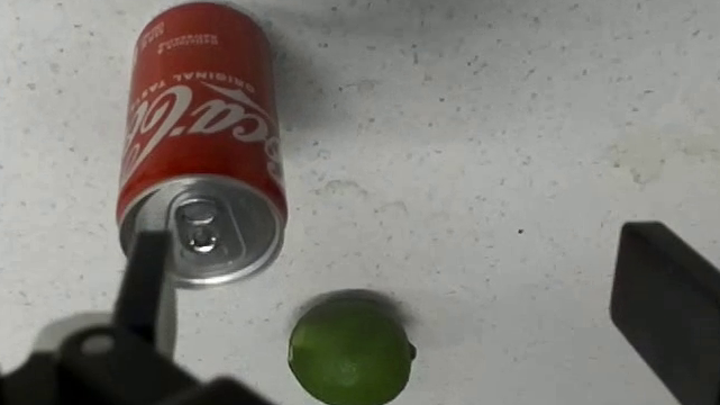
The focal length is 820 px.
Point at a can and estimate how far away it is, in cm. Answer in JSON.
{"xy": [201, 97], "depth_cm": 28.0}
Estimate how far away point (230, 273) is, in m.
0.28
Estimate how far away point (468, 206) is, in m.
0.40
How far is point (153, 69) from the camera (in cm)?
30.0
